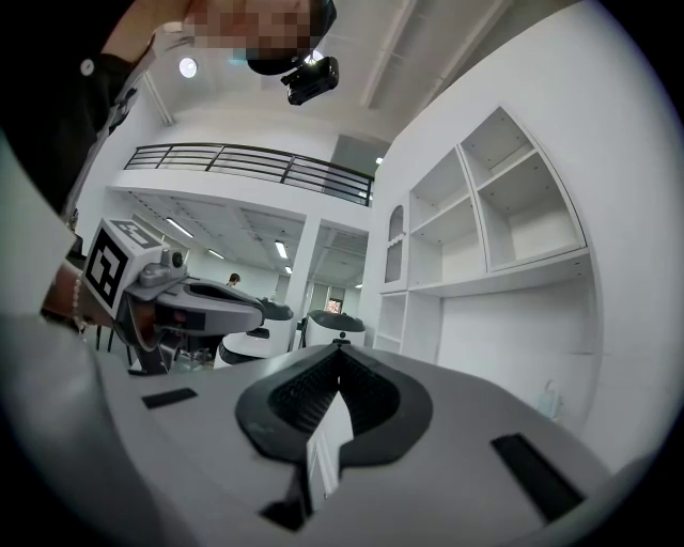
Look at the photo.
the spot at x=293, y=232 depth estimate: 3.4 m
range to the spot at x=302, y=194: 2.3 m
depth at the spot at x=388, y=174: 2.1 m
